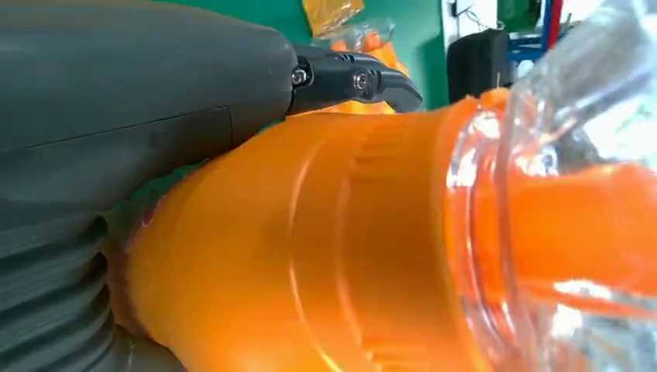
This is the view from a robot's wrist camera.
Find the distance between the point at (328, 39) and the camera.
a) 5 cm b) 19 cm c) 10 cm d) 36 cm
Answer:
d) 36 cm
